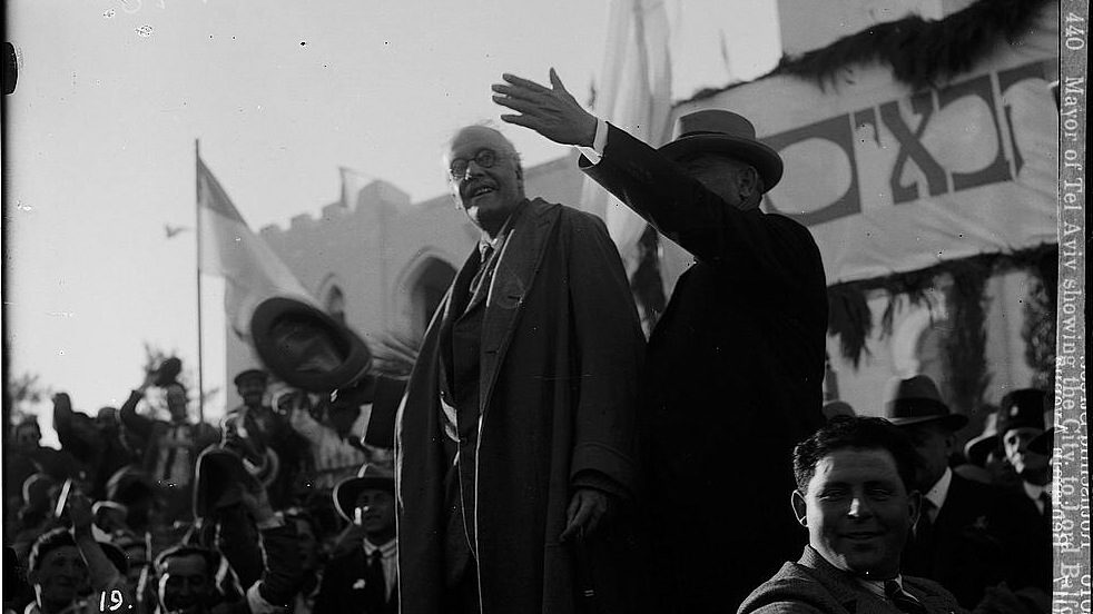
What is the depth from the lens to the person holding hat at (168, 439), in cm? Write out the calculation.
Opposite edges: (131, 390), (190, 517)
Physical size parallel to the image plane: about 35.4 cm
Size in the image = sqrt((190 - 131)^2 + (517 - 390)^2) = 140 px
Focal length: about 1490 px
Depth = focal length * physical size / size in the image = 1490 * 35.4 / 140 = 376.8 cm
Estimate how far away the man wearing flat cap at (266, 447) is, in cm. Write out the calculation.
Opposite edges: (233, 377), (302, 496)
Physical size parallel to the image plane: about 33.5 cm
Size in the image = sqrt((302 - 233)^2 + (496 - 377)^2) = 138 px
Depth = focal length * physical size / size in the image = 1490 * 33.5 / 138 = 361.7 cm
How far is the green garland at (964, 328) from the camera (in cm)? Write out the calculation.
Opposite edges: (969, 260), (966, 413)
Physical size parallel to the image plane: about 28.7 cm
Size in the image = sqrt((969 - 966)^2 + (413 - 260)^2) = 153 px
Depth = focal length * physical size / size in the image = 1490 * 28.7 / 153 = 279.5 cm
